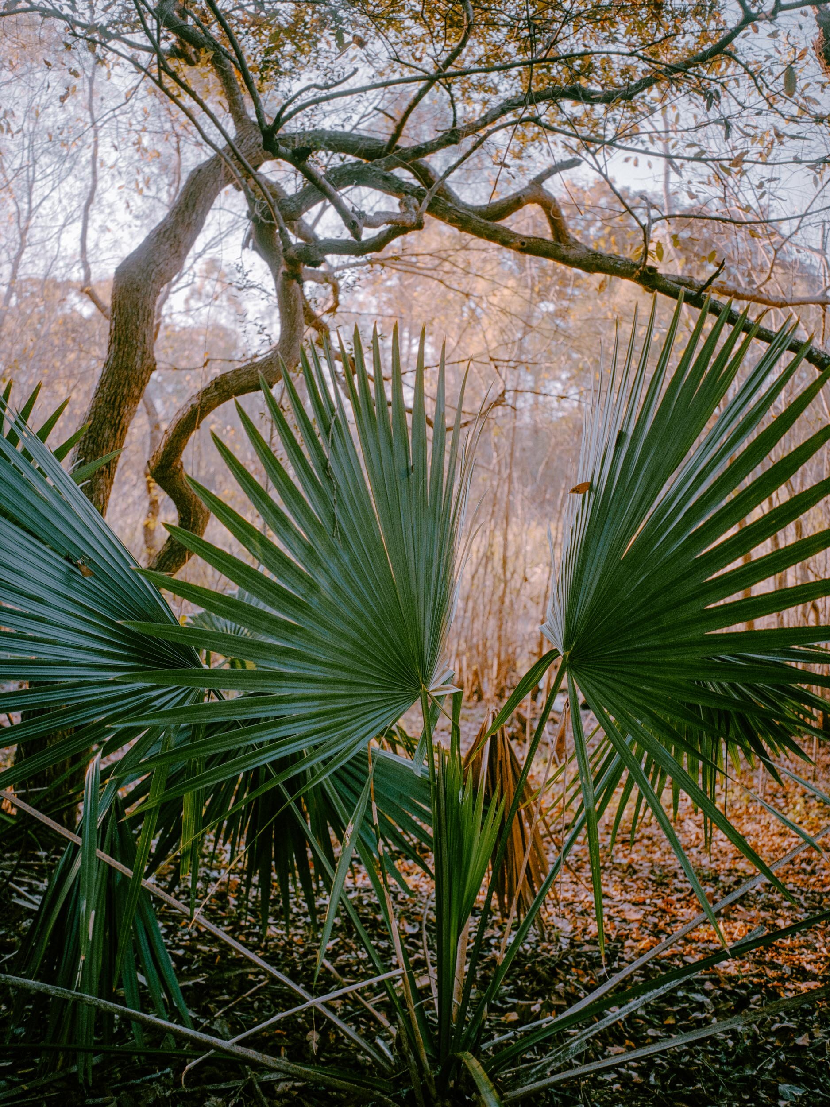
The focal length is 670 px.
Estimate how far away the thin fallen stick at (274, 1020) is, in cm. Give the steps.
Edge pixels: (186, 1067), (402, 970)
Physical span ≈ 35.8 cm
Span in pixels = sqrt((402 - 186)^2 + (1067 - 970)^2) = 237 px
Depth = focal length * physical span / span in pixels = 670 * 35.8 / 237 = 101.2 cm
